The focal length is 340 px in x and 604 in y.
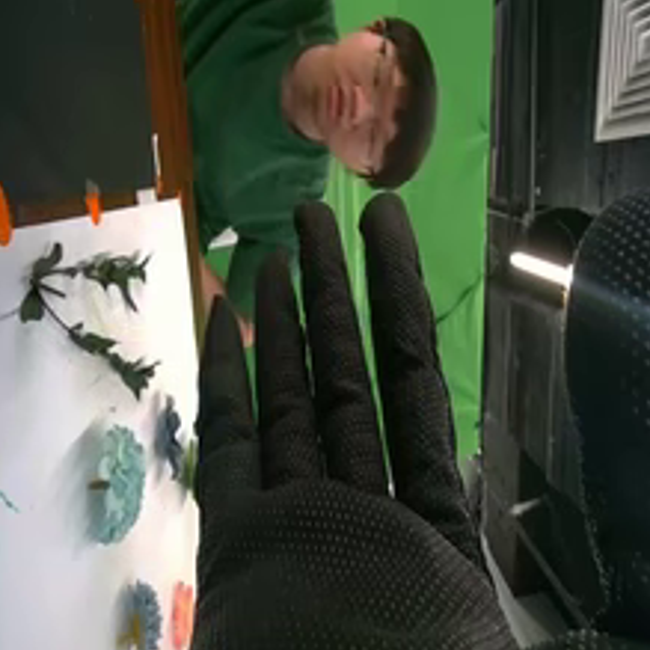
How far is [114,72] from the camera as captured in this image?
0.29m

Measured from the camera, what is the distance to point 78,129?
23.4 cm

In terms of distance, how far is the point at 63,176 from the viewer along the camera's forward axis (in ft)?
0.71

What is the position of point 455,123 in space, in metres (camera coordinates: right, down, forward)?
(0.579, -0.504, 1.475)

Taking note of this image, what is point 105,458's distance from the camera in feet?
0.71

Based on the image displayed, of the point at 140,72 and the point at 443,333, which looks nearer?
the point at 140,72

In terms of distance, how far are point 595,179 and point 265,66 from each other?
255.4 cm

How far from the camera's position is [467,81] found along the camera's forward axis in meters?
1.45

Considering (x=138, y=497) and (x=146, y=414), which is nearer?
(x=138, y=497)

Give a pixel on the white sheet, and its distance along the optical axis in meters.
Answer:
(43, 422), 0.189 meters

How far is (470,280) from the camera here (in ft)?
5.25

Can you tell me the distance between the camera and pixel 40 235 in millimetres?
194

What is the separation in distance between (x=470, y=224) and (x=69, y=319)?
1.61 metres

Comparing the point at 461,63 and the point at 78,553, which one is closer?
the point at 78,553

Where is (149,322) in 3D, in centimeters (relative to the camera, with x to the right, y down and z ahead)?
(-17.0, -0.2, 32.5)

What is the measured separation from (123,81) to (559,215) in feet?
9.73

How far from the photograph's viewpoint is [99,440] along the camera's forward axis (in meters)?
0.24

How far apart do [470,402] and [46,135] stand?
176.9 cm
